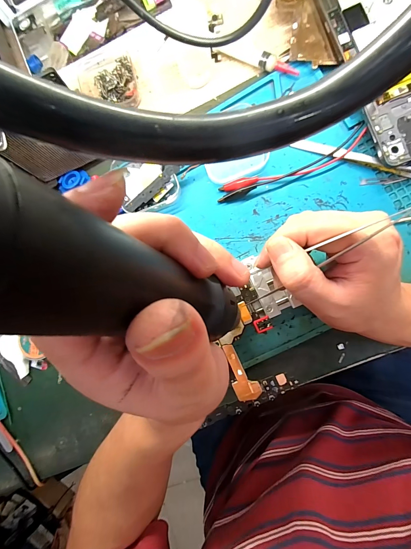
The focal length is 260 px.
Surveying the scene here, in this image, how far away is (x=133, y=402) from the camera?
0.103 meters

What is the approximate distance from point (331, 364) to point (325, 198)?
0.525 ft

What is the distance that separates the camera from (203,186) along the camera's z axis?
27.6cm

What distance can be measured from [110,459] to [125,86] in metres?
0.359

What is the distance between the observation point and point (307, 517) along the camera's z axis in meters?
0.200

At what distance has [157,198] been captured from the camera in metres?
0.267

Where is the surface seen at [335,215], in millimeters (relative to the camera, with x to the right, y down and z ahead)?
(80, -36, 165)

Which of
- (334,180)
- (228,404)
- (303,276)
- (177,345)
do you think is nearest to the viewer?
(177,345)

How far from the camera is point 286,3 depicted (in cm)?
26.6

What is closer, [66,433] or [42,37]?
[66,433]

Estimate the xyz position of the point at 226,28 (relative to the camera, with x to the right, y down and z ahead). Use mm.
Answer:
(22, -261, 286)

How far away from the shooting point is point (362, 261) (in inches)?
6.24

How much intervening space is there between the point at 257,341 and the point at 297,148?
194mm

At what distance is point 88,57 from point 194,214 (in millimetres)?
216

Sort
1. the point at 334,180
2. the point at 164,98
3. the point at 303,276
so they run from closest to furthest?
1. the point at 303,276
2. the point at 334,180
3. the point at 164,98

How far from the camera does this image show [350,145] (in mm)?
255

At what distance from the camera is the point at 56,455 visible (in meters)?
0.278

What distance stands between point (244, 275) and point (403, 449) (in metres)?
0.269

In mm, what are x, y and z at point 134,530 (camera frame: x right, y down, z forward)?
(-60, 216, 215)

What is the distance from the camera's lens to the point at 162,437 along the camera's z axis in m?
0.156

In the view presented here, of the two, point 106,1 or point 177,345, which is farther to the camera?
point 106,1

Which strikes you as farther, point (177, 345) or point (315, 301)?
point (315, 301)

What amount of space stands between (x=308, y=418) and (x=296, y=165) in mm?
285
